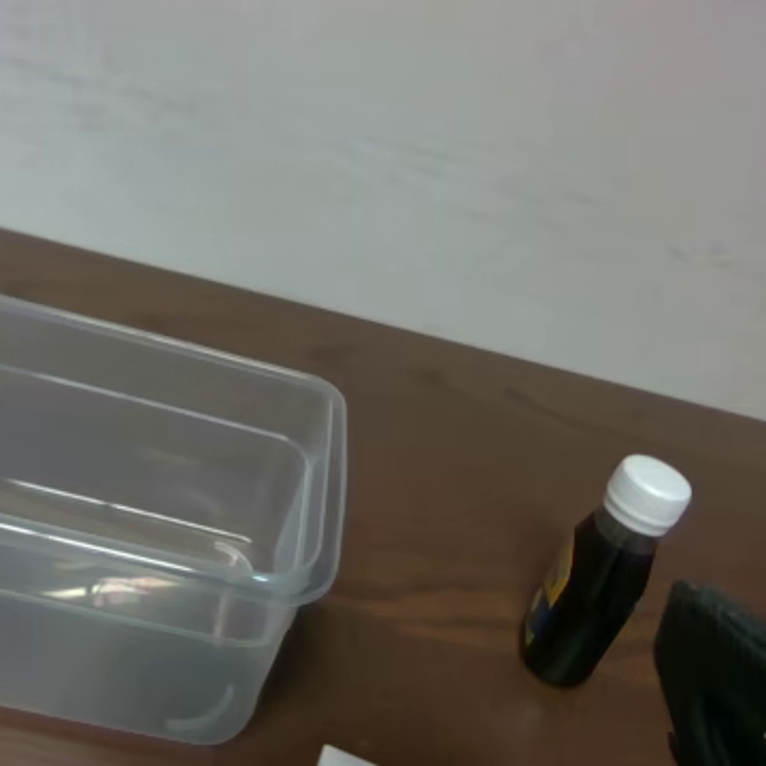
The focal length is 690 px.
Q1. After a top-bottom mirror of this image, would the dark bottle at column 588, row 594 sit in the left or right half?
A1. Right.

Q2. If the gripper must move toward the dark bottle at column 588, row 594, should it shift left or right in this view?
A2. Right.

